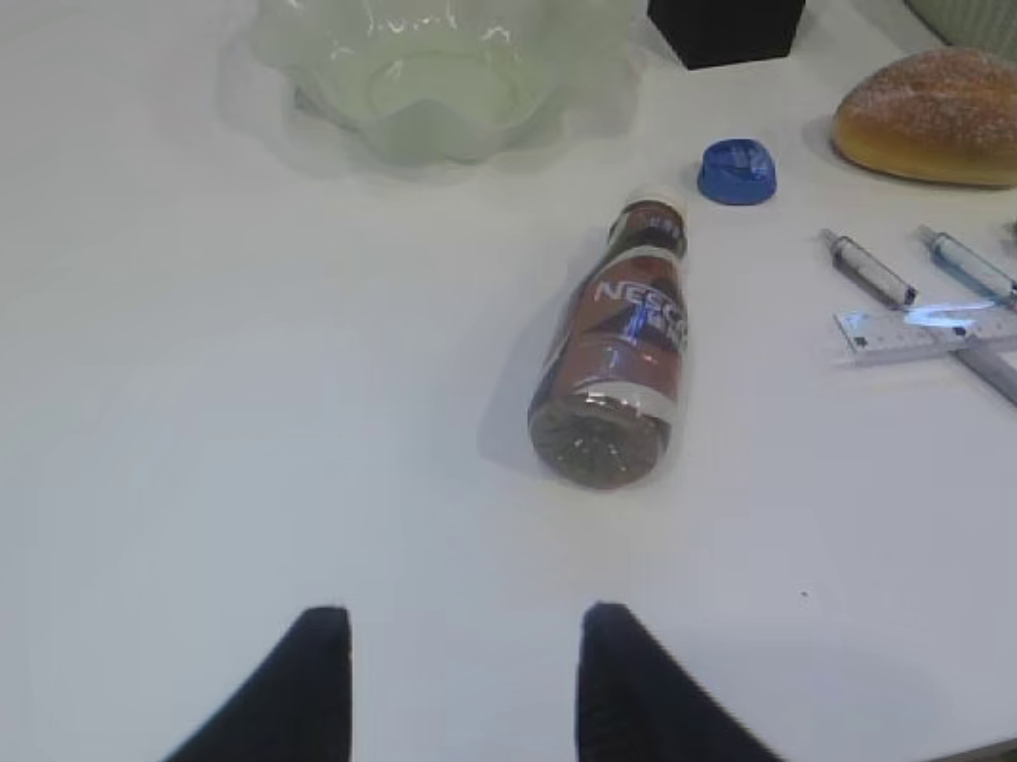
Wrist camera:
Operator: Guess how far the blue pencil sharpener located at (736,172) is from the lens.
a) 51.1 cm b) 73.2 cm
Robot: a
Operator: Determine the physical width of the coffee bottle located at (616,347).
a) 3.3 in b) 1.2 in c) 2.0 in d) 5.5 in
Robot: c
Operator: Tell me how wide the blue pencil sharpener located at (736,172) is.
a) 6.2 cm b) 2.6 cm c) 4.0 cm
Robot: c
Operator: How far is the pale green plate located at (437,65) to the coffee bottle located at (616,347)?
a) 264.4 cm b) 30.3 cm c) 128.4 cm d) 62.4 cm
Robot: b
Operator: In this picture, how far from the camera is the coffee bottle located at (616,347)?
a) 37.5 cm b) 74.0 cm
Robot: a
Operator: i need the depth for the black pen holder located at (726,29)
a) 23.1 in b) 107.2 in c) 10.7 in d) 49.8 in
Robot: a
